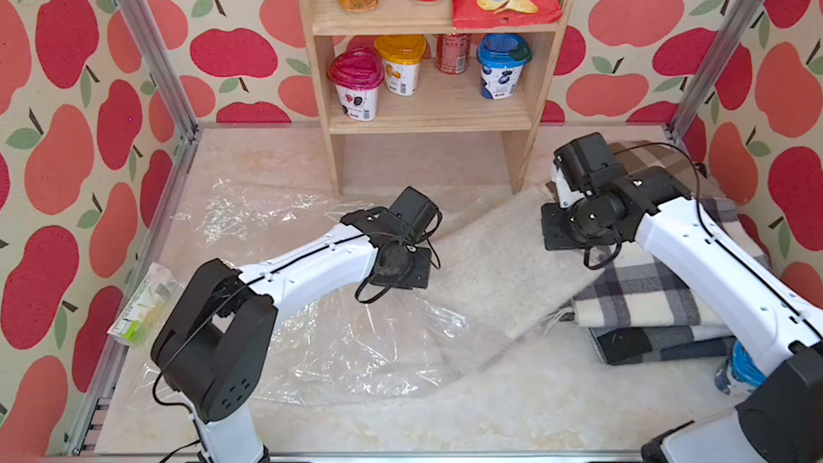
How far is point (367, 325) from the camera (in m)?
0.853
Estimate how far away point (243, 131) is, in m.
1.220
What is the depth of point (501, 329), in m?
0.854
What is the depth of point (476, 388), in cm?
84.9
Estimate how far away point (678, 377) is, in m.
0.867
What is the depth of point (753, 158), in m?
1.004
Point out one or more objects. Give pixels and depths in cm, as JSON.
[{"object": "black grey striped scarf", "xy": [617, 346], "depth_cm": 85.0}, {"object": "small red can", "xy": [453, 52], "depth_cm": 98.0}, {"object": "yellow lid cup", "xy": [401, 56], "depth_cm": 92.4}, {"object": "wooden two-tier shelf", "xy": [444, 106], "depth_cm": 98.2}, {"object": "blue lid cup", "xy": [502, 58], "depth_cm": 92.1}, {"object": "pink lid cup", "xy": [356, 74], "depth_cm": 87.6}]
